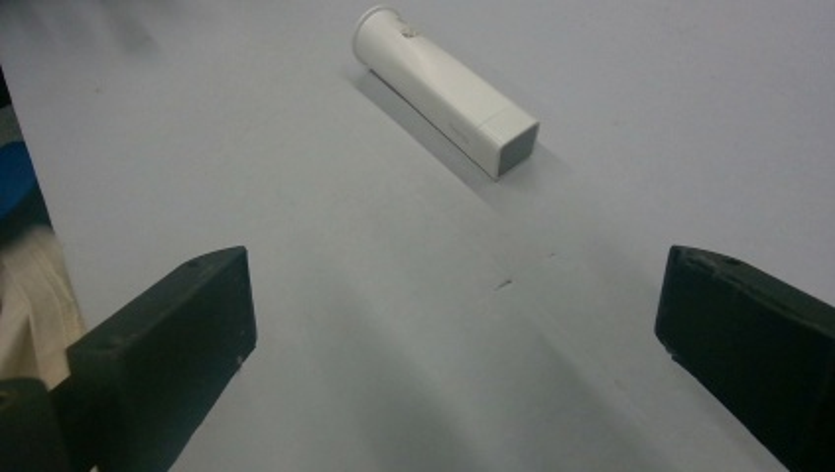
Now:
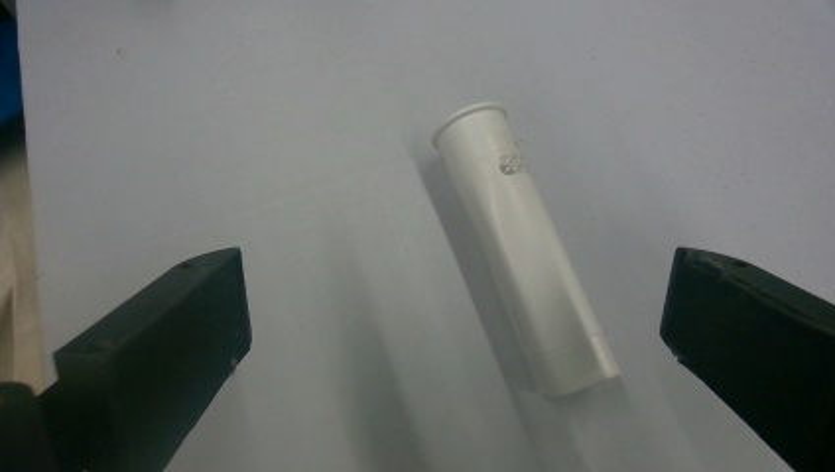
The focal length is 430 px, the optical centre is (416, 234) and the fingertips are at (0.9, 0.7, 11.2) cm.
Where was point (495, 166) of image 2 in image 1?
[398, 36]
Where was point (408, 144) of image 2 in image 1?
[341, 74]
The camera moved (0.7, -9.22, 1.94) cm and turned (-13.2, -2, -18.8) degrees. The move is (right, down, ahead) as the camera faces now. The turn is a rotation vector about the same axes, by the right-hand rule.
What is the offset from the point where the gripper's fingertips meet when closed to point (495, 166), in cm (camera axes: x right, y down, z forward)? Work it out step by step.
In image 1: (398, 36)
Lens distortion: small
Corrected for the turn = (398, 36) rotated by (13.2, 2, 18.8) degrees = (504, -91)
Parallax in y = -91 - 166 = -257 px
Pixels from centre = -91 - 234 = -325 px
Depth = (focal length * move down - pixels from centre * move ahead) / parallax = (430 * (-9.22) - (-325) * 1.94) / (-257) = (-3964.6 - (-630.5)) / (-257) = -3334.1 / (-257) = 13.0 cm
Right of the camera = (x - centre x) * depth / focal length = (495 - 416) * 13.0 / 430 = 2.4 cm
Down from the camera = (y - centre y) * depth / focal length = (166 - 234) * 13.0 / 430 = -2.1 cm
From the fingertips = (right, down, depth) - fingertips = (2.4, -2.1, 13.0) - (0.9, 0.7, 11.2) = (1.5, -2.8, 1.8) cm
If I closed now, would that point be between the fingertips? no
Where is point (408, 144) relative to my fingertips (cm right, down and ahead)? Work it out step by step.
In image 1: (341, 74)
Lens distortion: small
Corrected for the turn = (341, 74) rotated by (13.2, 2, 18.8) degrees = (427, -65)
Parallax in y = -65 - 144 = -209 px
Pixels from centre = -65 - 234 = -299 px
Depth = (focal length * move down - pixels from centre * move ahead) / parallax = (430 * (-9.22) - (-299) * 1.94) / (-209) = (-3964.6 - (-580.06)) / (-209) = -3384.54 / (-209) = 16.2 cm
Right of the camera = (x - centre x) * depth / focal length = (408 - 416) * 16.2 / 430 = -0.3 cm
Down from the camera = (y - centre y) * depth / focal length = (144 - 234) * 16.2 / 430 = -3.4 cm
From the fingertips = (right, down, depth) - fingertips = (-0.3, -3.4, 16.2) - (0.9, 0.7, 11.2) = (-1.2, -4.1, 5.0) cm
If I closed now, would that point be between the fingertips? no
